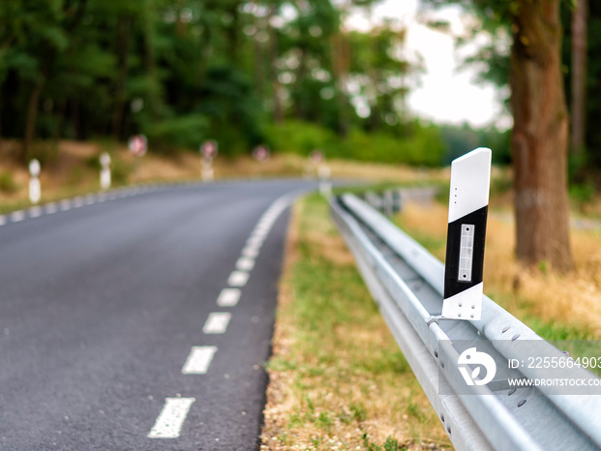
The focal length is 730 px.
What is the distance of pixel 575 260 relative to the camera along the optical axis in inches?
392

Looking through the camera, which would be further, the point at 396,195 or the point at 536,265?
the point at 396,195

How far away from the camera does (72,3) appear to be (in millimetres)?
27330

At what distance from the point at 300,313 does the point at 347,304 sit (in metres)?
0.71

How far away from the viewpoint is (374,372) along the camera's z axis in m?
5.27

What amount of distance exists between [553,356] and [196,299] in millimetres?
5446

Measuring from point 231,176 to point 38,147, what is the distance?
48.7ft

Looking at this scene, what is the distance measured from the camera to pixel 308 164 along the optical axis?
52210 millimetres

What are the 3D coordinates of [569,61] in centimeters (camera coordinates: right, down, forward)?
(957, -584, 2628)

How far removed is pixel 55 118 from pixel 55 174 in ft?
29.9

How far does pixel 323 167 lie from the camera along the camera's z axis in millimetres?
50418

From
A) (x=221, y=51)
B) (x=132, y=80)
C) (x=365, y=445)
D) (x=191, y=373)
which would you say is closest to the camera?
(x=365, y=445)

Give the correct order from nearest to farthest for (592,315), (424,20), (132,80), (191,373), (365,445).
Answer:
1. (365,445)
2. (191,373)
3. (592,315)
4. (424,20)
5. (132,80)

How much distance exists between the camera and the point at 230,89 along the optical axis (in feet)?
154

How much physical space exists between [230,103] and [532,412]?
4629cm

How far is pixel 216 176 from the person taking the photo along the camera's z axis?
4294 cm

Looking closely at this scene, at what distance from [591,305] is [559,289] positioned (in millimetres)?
934

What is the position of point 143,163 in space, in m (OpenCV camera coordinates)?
(-8.00, -3.18, 37.22)

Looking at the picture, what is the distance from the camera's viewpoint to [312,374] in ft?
16.9

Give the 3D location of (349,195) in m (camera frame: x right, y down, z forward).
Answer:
(0.79, -0.48, 11.82)

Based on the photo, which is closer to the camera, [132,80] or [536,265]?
[536,265]

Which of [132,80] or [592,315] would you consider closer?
[592,315]

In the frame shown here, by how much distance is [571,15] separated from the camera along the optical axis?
24.6 m
